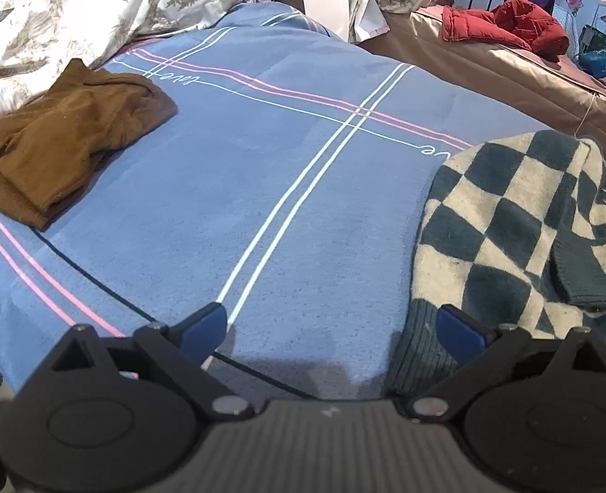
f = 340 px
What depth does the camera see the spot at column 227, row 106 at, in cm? Somewhere near 36.5 centimetres.
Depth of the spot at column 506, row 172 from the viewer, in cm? It's about 26.8 centimetres away.
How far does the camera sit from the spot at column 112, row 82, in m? Estimated at 0.362 metres.
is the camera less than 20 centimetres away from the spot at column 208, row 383 Yes.
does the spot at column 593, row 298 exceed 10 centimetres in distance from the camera Yes.
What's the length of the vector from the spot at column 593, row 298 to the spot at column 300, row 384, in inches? My estimate is 9.9 inches.
